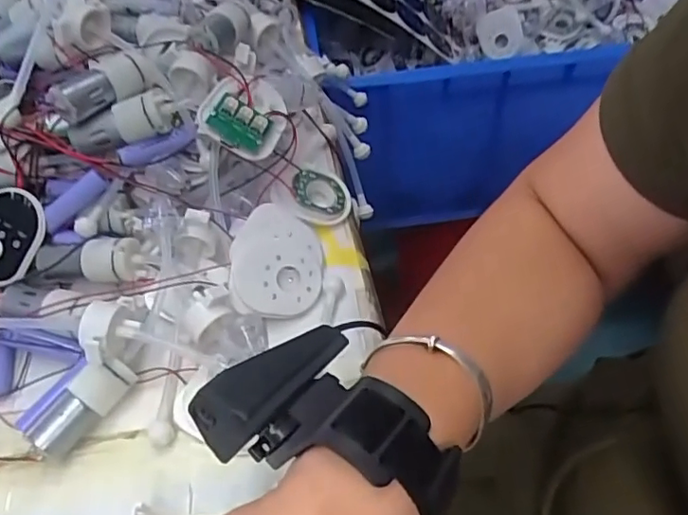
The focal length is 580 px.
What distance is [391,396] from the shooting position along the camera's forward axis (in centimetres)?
21.6

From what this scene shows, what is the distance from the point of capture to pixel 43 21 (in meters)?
0.39

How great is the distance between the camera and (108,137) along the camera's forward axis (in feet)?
1.18

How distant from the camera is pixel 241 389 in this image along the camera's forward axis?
0.22 m

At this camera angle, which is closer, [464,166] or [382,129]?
[382,129]

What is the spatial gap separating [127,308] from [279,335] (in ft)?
0.29

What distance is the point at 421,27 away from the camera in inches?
26.82

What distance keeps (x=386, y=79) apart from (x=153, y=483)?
0.40 metres

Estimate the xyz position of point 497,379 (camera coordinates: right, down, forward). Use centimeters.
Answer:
(7.3, 5.8, 27.7)

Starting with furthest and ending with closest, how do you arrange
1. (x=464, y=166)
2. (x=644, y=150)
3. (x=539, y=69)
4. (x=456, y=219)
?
(x=456, y=219) → (x=464, y=166) → (x=539, y=69) → (x=644, y=150)

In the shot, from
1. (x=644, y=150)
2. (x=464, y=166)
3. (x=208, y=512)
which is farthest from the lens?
(x=464, y=166)

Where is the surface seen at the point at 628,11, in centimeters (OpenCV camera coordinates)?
(34.1, -29.4, 69.0)

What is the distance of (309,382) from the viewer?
0.23 m

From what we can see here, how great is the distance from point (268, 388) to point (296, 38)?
40.2 cm

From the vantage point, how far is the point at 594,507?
1.125 feet

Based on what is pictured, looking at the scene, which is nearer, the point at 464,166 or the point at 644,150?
the point at 644,150

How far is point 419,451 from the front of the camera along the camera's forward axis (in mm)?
206

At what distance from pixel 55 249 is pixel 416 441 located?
0.26 metres

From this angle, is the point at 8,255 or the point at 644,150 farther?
the point at 8,255

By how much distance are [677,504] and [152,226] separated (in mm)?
330

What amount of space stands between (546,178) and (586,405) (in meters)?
0.17

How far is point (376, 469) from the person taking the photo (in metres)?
0.20

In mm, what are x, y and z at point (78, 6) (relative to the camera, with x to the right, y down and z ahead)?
(-176, -167, 383)
